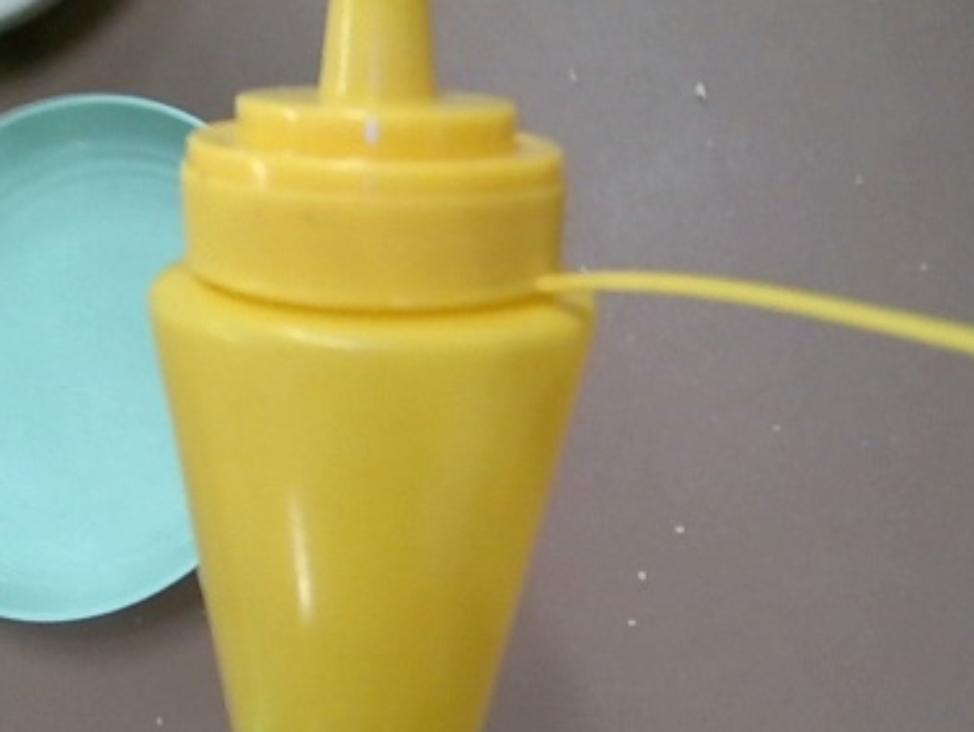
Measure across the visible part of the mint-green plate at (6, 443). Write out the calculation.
True size ≈ 19.5 cm
Edge pixels: (14, 112), (14, 616)
Apparent size = 616 - 112 = 504 px
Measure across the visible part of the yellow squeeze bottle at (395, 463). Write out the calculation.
True size ≈ 3.4 cm
Edge pixels: (191, 491), (559, 441)
Apparent size = √((559 - 191)² + (491 - 441)²) = 371 px
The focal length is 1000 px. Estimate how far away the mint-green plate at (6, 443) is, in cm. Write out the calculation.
Distance from the camera = focal length · true size / apparent size = 1000 · 19.5 / 504 = 38.7 cm
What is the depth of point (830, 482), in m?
0.327
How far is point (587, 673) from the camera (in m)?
0.336
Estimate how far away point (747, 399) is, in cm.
33.7
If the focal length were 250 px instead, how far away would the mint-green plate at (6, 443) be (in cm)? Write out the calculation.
Distance from the camera = focal length · true size / apparent size = 250 · 19.5 / 504 = 9.7 cm
